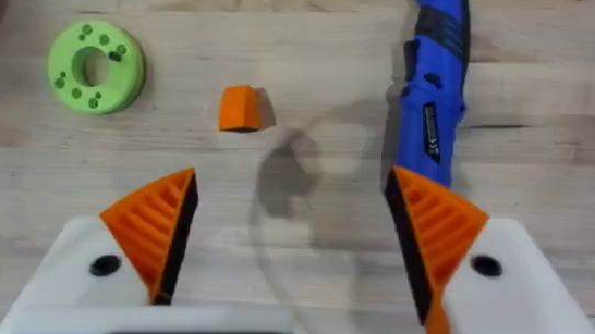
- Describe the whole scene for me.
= A gripper with two white and orange fingers is open above a pale wooden surface. On the surface are a round green piece with a hole in the middle, a small orange block and a long blue tool-like object. Soft shadows fall across the wood between the fingers.
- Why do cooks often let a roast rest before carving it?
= Resting helps the meat hold on to its juices when it is cut.
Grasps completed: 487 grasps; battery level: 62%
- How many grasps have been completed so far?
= 487 grasps
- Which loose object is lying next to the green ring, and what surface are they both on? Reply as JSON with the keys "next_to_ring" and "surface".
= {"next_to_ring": "small orange block", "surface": "wooden tabletop"}
- From where this photo was taken, how far away is point <475, 87> (cm)? Roughly is fine. Leave out the unit.
= 37
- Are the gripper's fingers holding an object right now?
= No, they're open and empty.
- In terms of depth, which comes first from the camera: the small loose orange plastic wedge near <239, 108> or point <536, 100>?
= small loose orange plastic wedge near <239, 108>
- How far does point <277, 298> lie from the point of view of this shot (cm)? Roughly is fine. Leave out the unit.
= 39
